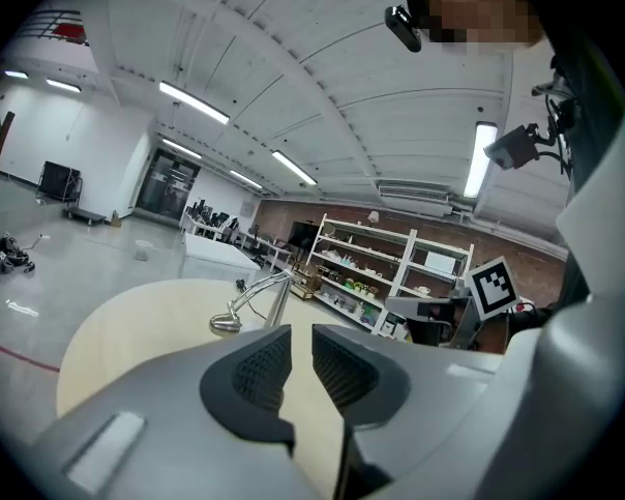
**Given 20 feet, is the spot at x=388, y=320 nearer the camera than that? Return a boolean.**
True

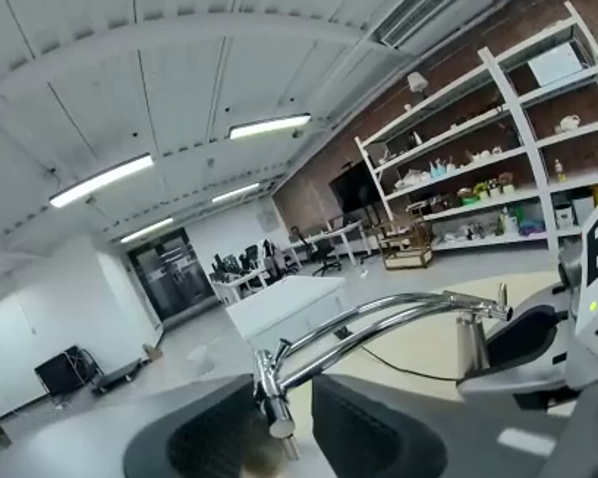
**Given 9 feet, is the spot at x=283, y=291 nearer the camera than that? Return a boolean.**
True

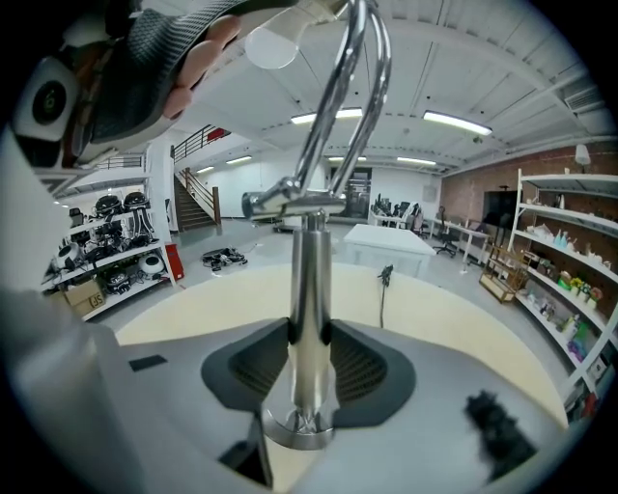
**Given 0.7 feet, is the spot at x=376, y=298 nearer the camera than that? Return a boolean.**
False

